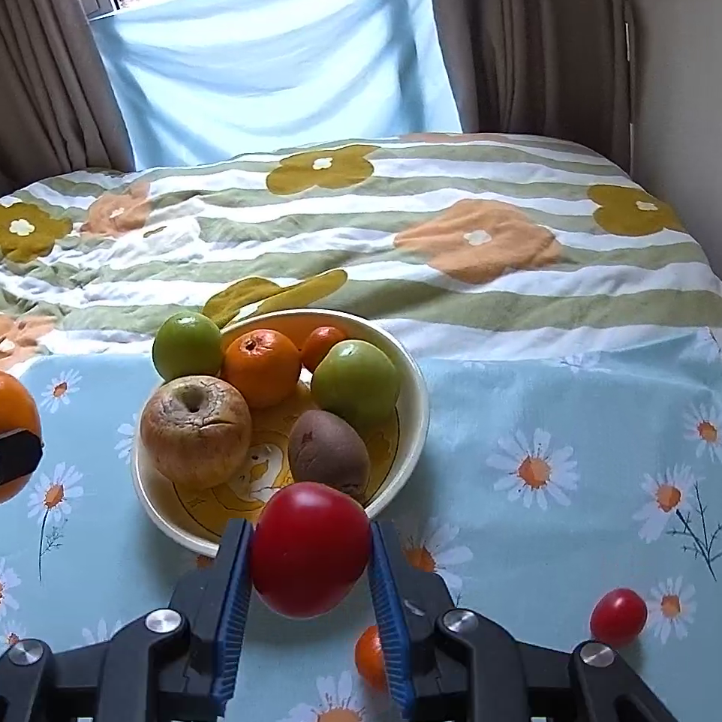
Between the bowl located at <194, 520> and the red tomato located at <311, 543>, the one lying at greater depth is the bowl.
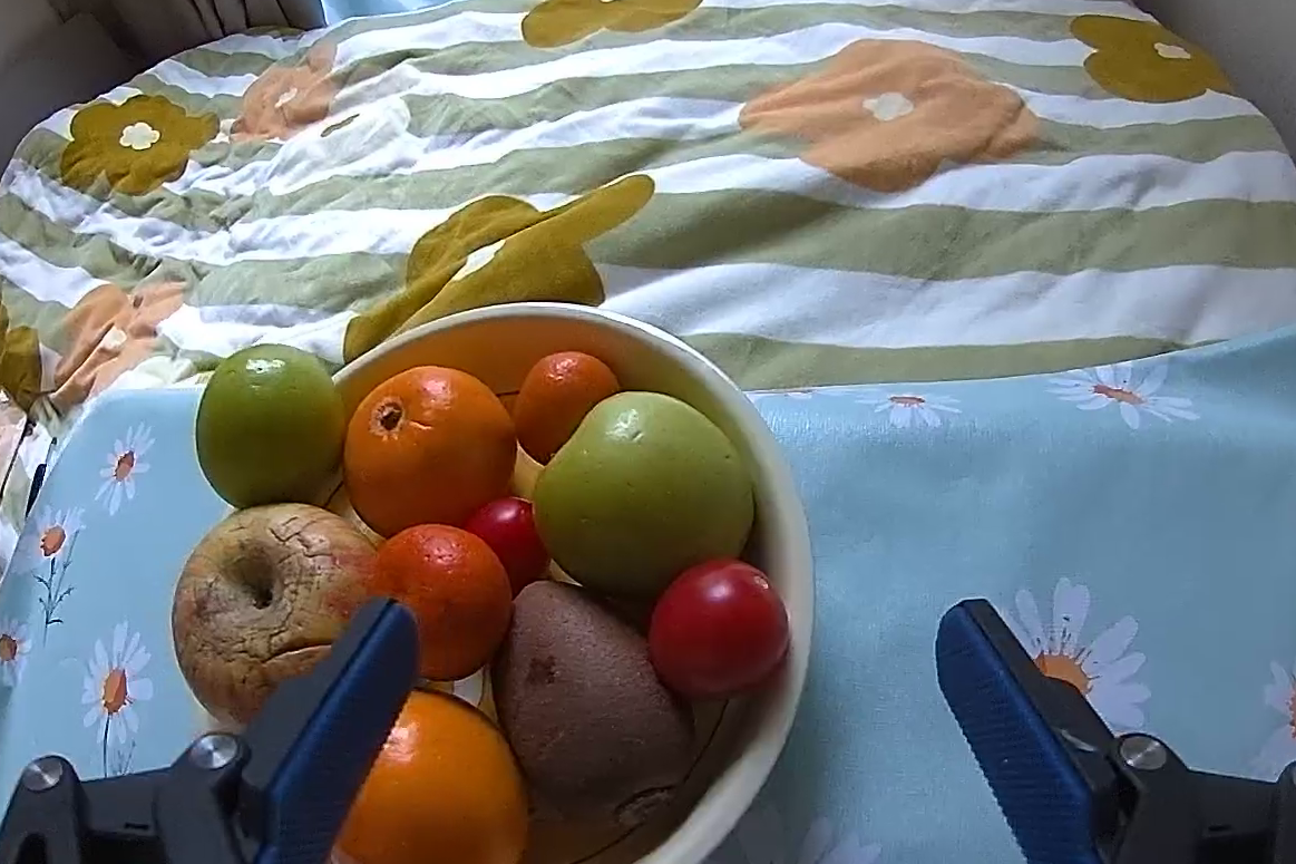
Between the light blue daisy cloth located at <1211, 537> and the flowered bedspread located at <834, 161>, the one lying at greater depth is the flowered bedspread.
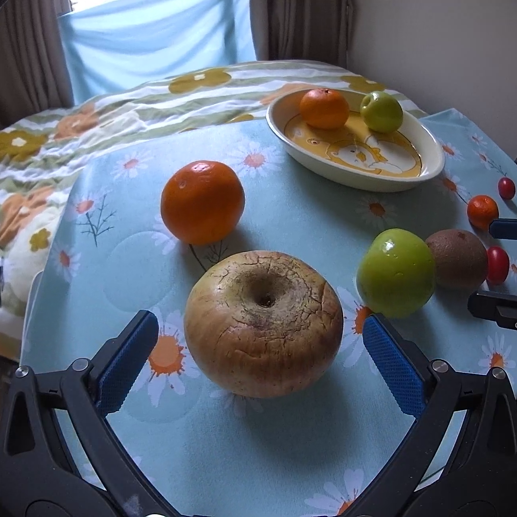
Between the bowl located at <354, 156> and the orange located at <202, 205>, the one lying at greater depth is the bowl.
